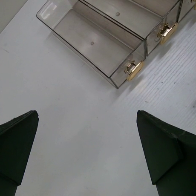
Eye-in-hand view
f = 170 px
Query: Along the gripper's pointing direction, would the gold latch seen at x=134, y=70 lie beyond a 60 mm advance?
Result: yes
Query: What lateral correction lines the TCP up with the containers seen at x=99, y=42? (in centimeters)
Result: Something like 2.2 cm right.
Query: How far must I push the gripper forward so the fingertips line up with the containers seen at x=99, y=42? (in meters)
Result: The containers seen at x=99, y=42: 0.224 m.
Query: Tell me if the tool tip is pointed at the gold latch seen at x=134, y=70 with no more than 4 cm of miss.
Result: no
